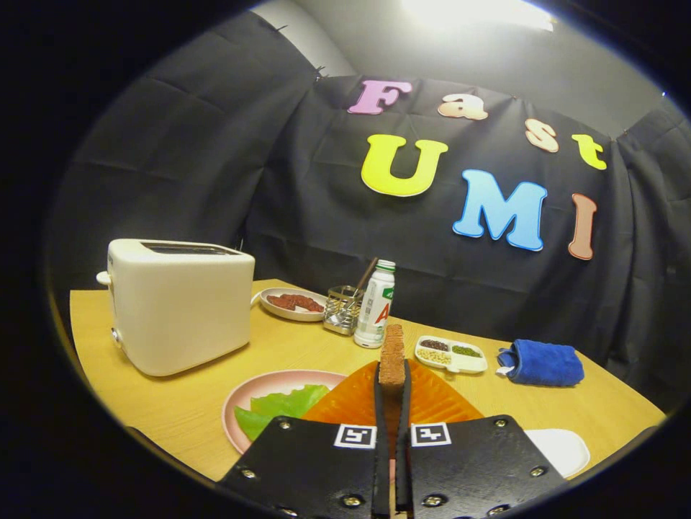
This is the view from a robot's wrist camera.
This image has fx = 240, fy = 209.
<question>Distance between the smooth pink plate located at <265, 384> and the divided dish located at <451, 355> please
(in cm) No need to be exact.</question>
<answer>38 centimeters.</answer>
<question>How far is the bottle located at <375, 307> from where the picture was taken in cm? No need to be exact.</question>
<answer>46 centimeters.</answer>
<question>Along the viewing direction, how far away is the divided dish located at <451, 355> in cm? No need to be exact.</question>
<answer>42 centimeters.</answer>
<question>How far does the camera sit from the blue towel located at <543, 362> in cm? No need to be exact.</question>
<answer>30 centimeters.</answer>
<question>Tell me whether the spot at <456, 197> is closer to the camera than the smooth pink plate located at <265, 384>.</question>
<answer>No.</answer>
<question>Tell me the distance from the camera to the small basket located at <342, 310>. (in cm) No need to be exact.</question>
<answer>53 centimeters.</answer>
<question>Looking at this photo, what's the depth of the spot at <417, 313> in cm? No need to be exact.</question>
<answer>76 centimeters.</answer>
